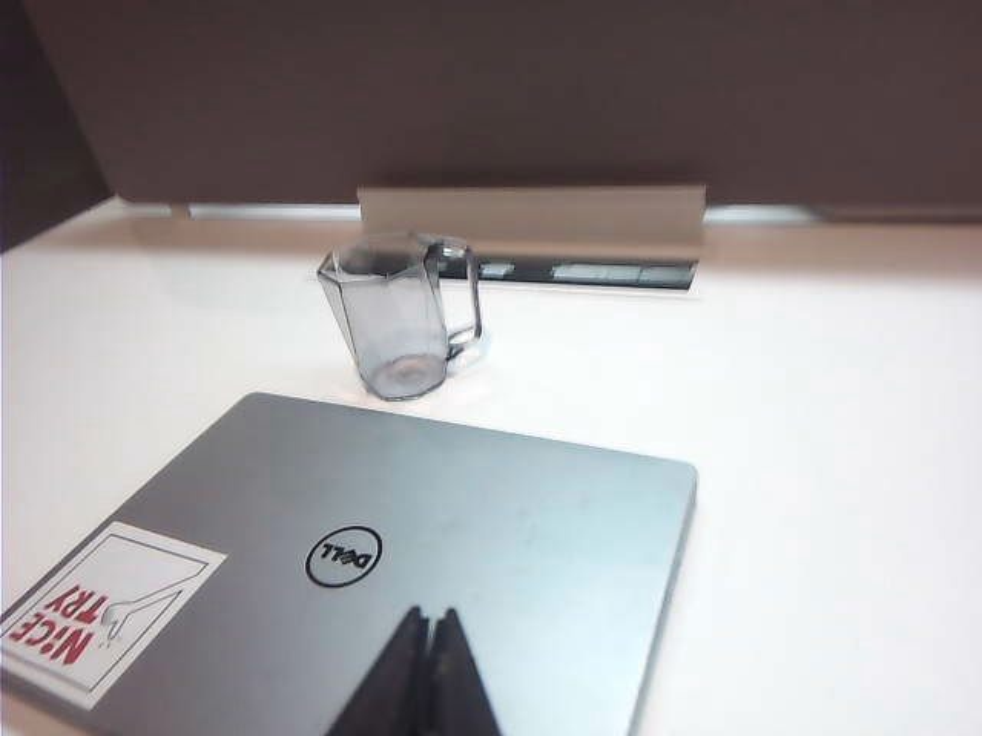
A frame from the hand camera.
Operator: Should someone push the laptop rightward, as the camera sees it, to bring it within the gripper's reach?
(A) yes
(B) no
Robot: A
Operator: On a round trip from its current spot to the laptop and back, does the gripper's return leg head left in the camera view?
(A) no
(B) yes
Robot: A
